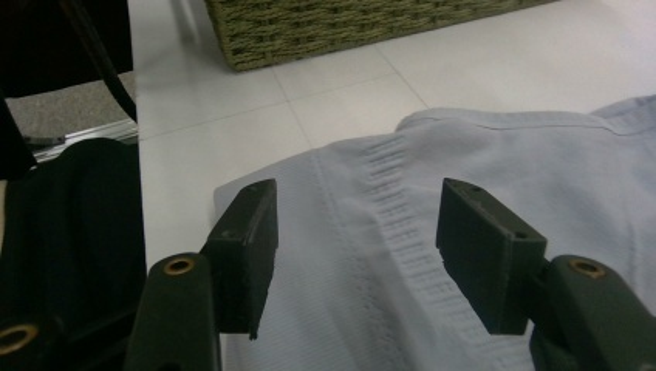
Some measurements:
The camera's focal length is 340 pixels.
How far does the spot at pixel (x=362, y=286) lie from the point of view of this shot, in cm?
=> 13.2 centimetres
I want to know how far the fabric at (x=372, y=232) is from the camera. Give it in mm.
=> 140 millimetres
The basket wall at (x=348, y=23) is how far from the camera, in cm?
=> 27.2 centimetres
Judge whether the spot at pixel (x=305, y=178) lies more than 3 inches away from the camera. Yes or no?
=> yes
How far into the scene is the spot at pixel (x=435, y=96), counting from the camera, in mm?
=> 253 millimetres
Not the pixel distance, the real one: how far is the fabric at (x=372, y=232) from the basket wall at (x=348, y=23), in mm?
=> 200 millimetres
